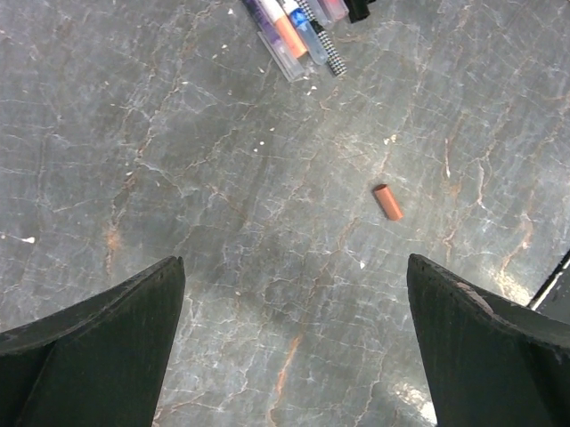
pixel [160, 248] or pixel [557, 222] nearer to camera pixel [160, 248]
What's the z-distance of pixel [420, 124] from the camera? 12.7 in
Depth of pixel [255, 170] from the viewer? 12.0 in
Give me the direct distance from pixel [255, 170] to pixel [351, 342]. 6.7 in
Find the depth of pixel [352, 280]. 12.9 in
What is the Euclidean distance between pixel [552, 83] and pixel [160, 248]? 14.6 in
What's the camera's distance to pixel [552, 83]? 13.4 in
Find the depth of pixel [351, 342]. 13.1 in
